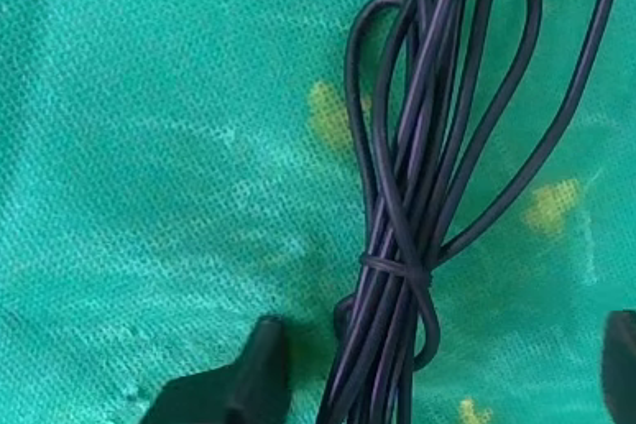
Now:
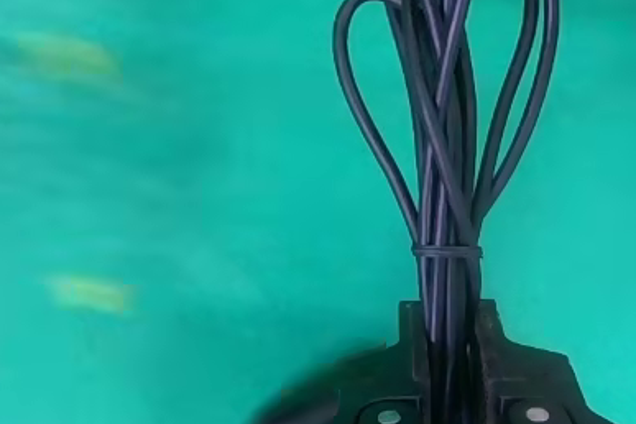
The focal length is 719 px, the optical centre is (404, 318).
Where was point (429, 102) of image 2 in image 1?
moved
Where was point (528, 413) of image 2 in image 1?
on the gripper
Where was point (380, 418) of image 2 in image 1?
on the gripper
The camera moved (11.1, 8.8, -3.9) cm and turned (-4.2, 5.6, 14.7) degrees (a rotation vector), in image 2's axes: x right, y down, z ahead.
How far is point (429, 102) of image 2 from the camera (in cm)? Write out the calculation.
Match in image 1: it moved, so can't triangulate
Depth by eye ≈ 12.8 cm
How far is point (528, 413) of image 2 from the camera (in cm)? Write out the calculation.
Match in image 1: it moves with the camera, so can't triangulate
Depth by eye ≈ 11.4 cm
